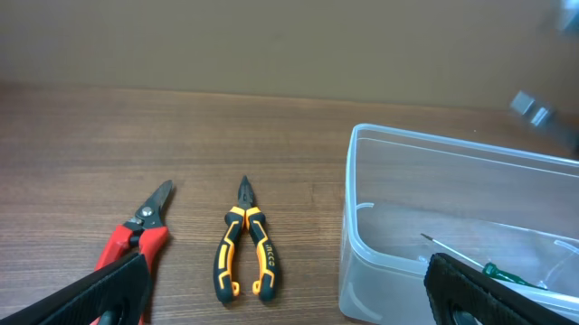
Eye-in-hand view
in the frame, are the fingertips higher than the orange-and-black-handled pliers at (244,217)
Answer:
No.
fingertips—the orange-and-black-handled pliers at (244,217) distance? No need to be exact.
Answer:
9 inches.
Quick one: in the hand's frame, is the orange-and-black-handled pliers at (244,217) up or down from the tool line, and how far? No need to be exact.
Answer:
Down 5 inches.
